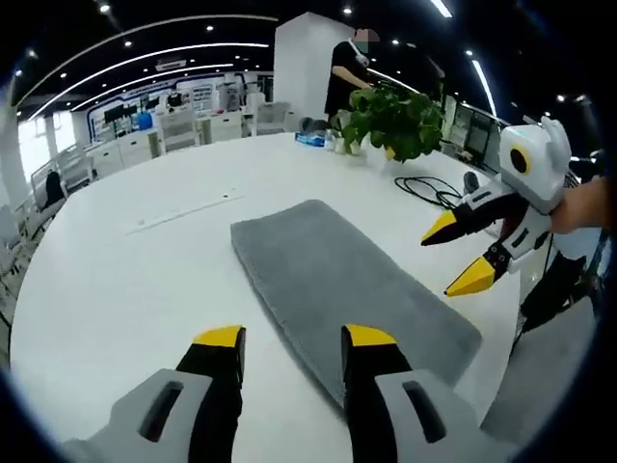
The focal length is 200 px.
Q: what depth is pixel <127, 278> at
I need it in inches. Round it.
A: 9
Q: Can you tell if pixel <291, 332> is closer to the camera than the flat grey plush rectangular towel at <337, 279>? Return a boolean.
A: True
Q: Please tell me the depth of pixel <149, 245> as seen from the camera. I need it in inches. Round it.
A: 11
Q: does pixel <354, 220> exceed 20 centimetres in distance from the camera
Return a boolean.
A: True
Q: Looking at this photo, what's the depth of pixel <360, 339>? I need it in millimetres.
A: 88
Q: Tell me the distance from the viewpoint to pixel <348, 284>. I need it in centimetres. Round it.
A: 26
